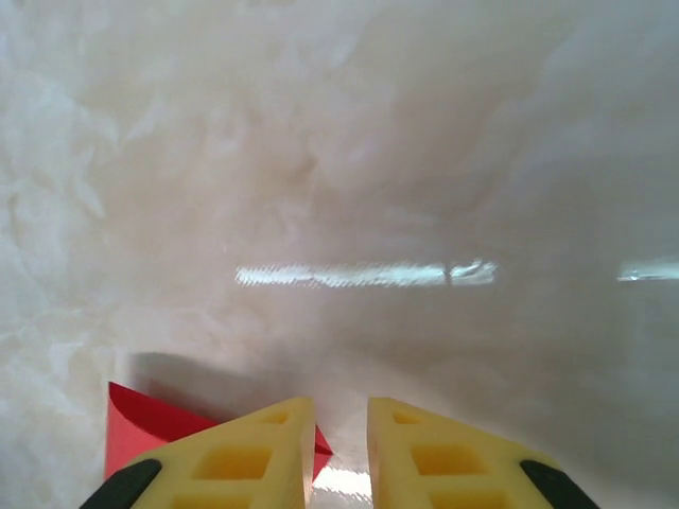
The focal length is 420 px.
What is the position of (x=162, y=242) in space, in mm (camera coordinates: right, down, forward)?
(-57, -5, 133)

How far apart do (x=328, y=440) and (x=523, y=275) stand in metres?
0.07

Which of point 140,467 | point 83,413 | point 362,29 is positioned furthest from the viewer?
point 83,413

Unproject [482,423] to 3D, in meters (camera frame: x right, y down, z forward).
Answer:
(0.034, 0.039, 0.098)

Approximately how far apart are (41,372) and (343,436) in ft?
0.43

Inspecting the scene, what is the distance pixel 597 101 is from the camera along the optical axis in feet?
0.28

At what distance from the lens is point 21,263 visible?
164mm

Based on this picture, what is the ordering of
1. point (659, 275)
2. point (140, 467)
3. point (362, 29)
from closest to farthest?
point (140, 467) < point (659, 275) < point (362, 29)

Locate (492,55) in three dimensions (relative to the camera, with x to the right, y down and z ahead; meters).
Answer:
(0.034, -0.045, 0.092)

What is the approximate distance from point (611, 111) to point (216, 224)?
10.2 centimetres

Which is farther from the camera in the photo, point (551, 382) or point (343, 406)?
point (343, 406)

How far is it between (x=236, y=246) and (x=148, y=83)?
6.1cm

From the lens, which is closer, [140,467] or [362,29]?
[140,467]

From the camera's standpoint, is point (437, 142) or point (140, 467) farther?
point (437, 142)

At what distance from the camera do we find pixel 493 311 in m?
0.10

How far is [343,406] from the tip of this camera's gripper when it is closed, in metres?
0.02

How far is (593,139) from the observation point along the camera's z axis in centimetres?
8.5

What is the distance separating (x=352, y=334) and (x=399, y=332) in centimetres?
1.3

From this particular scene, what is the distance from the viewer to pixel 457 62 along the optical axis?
9.5 cm

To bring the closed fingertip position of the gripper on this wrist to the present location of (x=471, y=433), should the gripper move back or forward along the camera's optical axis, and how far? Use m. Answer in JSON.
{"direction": "back", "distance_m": 0.022}

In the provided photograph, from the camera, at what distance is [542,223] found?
3.54 inches

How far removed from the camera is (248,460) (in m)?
0.07

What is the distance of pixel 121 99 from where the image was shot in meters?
0.14

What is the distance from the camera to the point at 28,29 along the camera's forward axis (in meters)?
0.15

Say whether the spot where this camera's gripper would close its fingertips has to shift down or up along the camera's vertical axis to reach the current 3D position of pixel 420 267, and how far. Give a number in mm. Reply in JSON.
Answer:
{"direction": "up", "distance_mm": 33}

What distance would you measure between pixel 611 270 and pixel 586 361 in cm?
2.0

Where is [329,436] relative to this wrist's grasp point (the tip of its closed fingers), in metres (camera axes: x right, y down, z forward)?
(-0.004, 0.013, 0.021)
